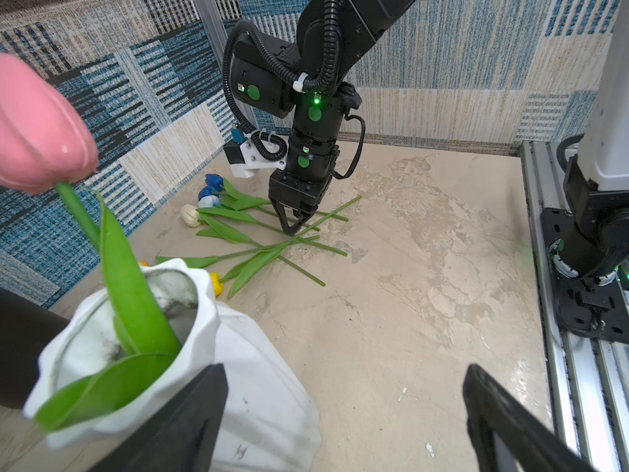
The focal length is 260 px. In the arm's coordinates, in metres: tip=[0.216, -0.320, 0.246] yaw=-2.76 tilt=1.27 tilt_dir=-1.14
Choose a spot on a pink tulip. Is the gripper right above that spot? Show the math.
Pink tulip: at (38, 148)
Going straight down, the gripper lands at: (373, 468)
Gap right in the image ≈ -0.099 m
Gap up in the image ≈ 0.055 m
Image right, in the arm's axes = (cos(yaw), sin(yaw)) = (cos(-2.76), sin(-2.76)) = (-0.928, -0.372)
Image up, in the arm's axes = (-sin(yaw), cos(yaw)) = (0.372, -0.928)
Move = gap right × image right + gap up × image up = -0.099 × (-0.928, -0.372) + 0.055 × (0.372, -0.928) = (0.112, -0.014) m
Goal = tip + move = (0.216, -0.320) + (0.112, -0.014) = (0.328, -0.334) m
Distance to move = √(0.112² + (-0.014)²) = 0.113 m
Lined up (within 0.02 m)? 0.113 ≥ 0.02, so no
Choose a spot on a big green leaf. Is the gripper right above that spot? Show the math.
Big green leaf: at (103, 392)
Going straight down, the gripper lands at: (373, 468)
Gap right in the image ≈ -0.075 m
Gap up in the image ≈ -0.004 m
Image right, in the arm's axes = (cos(yaw), sin(yaw)) = (cos(-2.76), sin(-2.76)) = (-0.928, -0.372)
Image up, in the arm's axes = (-sin(yaw), cos(yaw)) = (0.372, -0.928)
Move = gap right × image right + gap up × image up = -0.075 × (-0.928, -0.372) + (-0.004) × (0.372, -0.928) = (0.068, 0.032) m
Goal = tip + move = (0.216, -0.320) + (0.068, 0.032) = (0.284, -0.288) m
Distance to move = √(0.068² + 0.032²) = 0.075 m
Lined up (within 0.02 m)? 0.075 ≥ 0.02, so no
